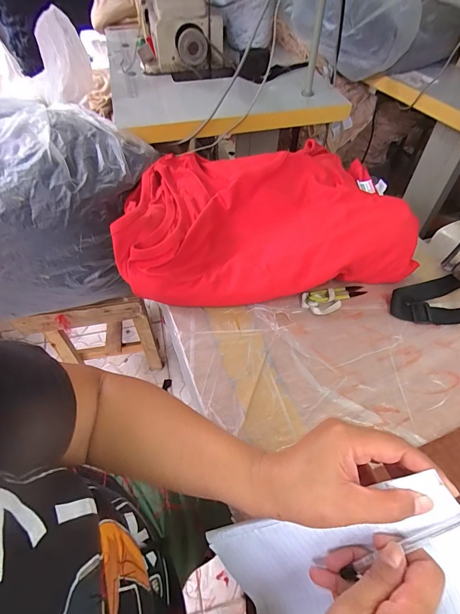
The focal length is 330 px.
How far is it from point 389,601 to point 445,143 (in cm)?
107.6

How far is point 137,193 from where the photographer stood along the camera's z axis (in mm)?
637

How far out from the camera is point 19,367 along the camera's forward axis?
0.801 ft

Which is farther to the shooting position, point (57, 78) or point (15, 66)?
point (15, 66)

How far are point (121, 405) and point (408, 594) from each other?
0.245 metres

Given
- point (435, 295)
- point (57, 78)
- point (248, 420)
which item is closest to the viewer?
point (248, 420)

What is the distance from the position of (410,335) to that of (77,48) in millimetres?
892

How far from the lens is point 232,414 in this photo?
1.360ft

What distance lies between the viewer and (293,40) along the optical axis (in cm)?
93.3

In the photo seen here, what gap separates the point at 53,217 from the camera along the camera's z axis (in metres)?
0.575

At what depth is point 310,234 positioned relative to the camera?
0.529 metres

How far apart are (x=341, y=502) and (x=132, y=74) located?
1005 millimetres

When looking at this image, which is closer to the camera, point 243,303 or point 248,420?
point 248,420

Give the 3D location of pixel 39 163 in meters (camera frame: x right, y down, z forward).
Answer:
(-0.325, -0.245, 0.560)

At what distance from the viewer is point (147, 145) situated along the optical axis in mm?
681

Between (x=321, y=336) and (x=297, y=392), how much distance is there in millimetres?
103

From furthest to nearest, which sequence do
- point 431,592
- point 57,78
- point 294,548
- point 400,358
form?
point 57,78, point 400,358, point 294,548, point 431,592

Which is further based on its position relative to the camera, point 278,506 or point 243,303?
point 243,303

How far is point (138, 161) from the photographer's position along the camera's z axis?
2.134ft

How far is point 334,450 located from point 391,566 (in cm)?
8.3

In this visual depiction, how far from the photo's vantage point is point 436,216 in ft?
3.480

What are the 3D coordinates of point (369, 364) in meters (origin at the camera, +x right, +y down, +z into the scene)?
(0.198, 0.082, 0.468)

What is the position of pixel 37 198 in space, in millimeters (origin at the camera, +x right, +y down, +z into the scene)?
(-326, -184, 555)
